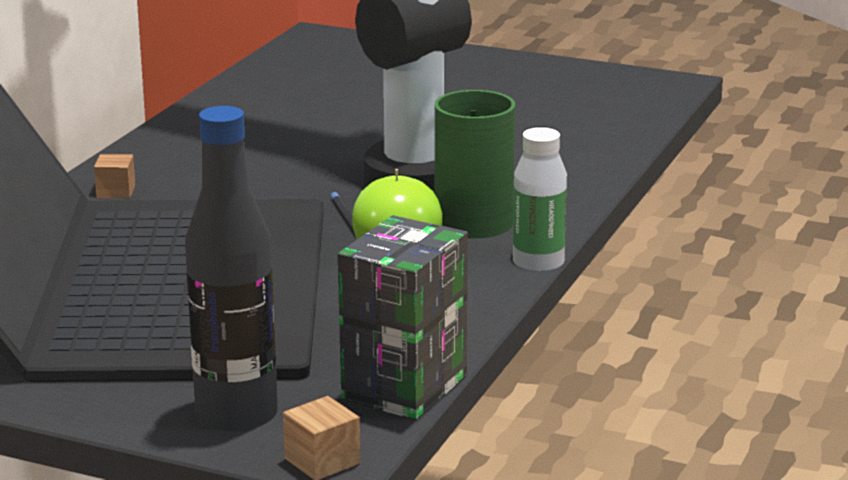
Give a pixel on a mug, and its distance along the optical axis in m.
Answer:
(475, 161), 1.647 m

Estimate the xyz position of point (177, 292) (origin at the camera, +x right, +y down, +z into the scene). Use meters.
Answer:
(-0.199, 0.042, 1.553)

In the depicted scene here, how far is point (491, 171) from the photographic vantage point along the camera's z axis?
5.428 feet

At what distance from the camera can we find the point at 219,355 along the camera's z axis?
4.433 ft

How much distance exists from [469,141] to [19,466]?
2.854 feet

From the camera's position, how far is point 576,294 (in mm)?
3254

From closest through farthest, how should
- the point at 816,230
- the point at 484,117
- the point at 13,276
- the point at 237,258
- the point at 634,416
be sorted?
the point at 237,258, the point at 13,276, the point at 484,117, the point at 634,416, the point at 816,230

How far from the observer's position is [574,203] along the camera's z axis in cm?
174.7

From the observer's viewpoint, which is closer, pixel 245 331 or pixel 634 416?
pixel 245 331

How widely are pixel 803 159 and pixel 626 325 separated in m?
0.832

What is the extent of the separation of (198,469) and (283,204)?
0.431 m

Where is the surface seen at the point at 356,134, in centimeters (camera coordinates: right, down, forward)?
(-6.7, -10.5, 190.6)

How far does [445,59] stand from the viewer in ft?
6.926

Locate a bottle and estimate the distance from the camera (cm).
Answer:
(230,285), 132.8 cm

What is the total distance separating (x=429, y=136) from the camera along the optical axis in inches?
68.43

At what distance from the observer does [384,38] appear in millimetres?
1693

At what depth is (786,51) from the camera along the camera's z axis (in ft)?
14.436

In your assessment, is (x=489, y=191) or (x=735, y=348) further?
(x=735, y=348)

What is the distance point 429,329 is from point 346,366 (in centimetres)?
7.1
